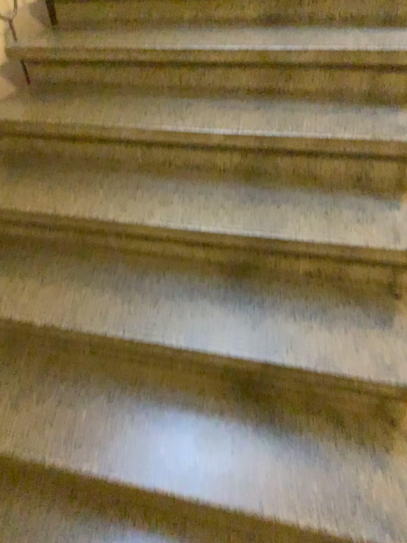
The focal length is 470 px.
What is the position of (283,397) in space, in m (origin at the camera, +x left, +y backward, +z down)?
(-0.22, -1.27, 0.34)

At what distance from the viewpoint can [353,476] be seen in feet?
3.59

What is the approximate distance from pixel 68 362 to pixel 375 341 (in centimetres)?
89

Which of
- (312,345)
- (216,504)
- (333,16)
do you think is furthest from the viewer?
(333,16)

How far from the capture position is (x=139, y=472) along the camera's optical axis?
3.77 feet

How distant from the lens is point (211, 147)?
5.06 ft

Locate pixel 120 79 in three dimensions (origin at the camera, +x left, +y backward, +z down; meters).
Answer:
(0.32, -1.79, -0.74)

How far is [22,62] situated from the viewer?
6.22 feet

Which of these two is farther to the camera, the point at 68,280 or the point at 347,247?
the point at 68,280

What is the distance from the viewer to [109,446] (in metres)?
1.20

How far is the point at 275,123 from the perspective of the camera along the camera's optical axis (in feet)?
5.00

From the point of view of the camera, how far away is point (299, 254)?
4.36ft

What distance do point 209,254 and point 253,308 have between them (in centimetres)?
22

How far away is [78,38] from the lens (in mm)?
1887

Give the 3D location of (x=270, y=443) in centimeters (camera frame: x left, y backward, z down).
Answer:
(-17, -117, 43)

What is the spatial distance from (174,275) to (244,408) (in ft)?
1.48

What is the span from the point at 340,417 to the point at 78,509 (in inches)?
28.9

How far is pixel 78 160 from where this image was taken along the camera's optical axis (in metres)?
1.71

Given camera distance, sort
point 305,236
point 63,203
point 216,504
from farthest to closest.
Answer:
point 63,203 → point 305,236 → point 216,504

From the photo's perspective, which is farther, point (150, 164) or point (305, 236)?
point (150, 164)

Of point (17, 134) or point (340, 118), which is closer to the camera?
point (340, 118)

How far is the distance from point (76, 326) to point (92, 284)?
163 millimetres

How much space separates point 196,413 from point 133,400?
184 mm
